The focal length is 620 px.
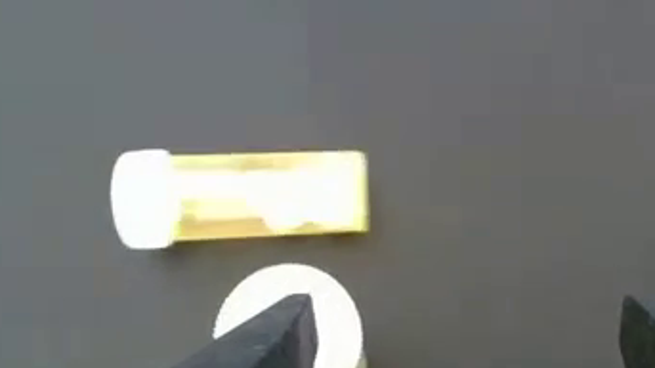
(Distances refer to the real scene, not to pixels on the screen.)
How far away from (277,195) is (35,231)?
0.075 meters

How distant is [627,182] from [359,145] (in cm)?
8.3

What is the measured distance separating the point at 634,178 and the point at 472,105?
0.055 meters

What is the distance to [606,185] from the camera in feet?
0.594

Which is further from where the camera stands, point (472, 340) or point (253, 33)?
point (253, 33)

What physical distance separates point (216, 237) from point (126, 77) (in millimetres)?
70

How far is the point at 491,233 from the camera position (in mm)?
178

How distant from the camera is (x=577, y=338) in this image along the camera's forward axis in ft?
0.539

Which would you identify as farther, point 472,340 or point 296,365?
point 472,340

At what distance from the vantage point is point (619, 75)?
19.5 cm

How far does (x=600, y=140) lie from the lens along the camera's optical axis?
187 millimetres

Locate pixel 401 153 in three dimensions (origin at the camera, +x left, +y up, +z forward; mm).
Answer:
(-23, 9, 190)

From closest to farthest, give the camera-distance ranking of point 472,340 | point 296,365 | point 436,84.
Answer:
point 296,365, point 472,340, point 436,84

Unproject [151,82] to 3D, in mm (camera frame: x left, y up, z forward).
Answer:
(55, 32, 207)

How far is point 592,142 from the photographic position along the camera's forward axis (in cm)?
18.7

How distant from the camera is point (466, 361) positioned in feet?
0.540

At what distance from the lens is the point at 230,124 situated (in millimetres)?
199

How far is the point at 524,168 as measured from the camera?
0.185 meters

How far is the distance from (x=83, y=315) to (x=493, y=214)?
0.395 feet

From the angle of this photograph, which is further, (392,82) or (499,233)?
(392,82)

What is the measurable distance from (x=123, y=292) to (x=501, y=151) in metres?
0.118

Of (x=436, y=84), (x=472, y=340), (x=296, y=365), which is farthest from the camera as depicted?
(x=436, y=84)

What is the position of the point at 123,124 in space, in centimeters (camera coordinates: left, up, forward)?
(6.2, 1.8, 20.2)
